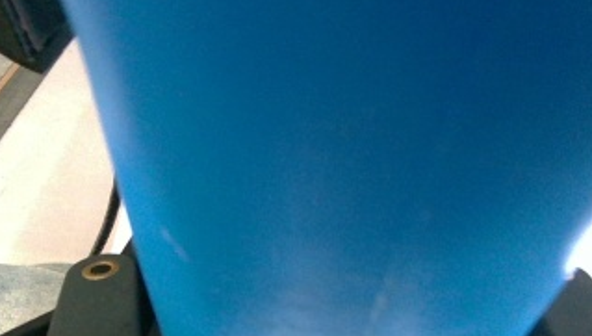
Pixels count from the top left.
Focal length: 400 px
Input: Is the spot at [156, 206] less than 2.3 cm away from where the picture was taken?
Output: No
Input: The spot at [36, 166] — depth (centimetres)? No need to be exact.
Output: The depth is 113 cm.
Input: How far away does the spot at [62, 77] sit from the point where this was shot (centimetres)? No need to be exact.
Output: 144 cm, roughly.
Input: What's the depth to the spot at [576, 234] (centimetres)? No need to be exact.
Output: 5 cm from the camera.
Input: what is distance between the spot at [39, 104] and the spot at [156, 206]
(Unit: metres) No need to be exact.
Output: Approximately 1.54 m.
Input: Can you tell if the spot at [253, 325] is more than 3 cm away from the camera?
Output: Yes
